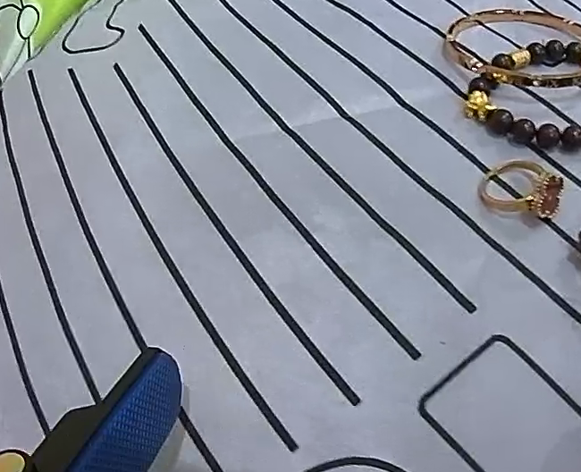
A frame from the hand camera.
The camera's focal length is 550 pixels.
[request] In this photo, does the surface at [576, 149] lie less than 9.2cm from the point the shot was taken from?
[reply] No
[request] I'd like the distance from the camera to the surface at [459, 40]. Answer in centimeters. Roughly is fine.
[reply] The depth is 19cm.
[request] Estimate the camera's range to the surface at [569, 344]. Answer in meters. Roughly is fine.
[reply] It's about 0.12m away.
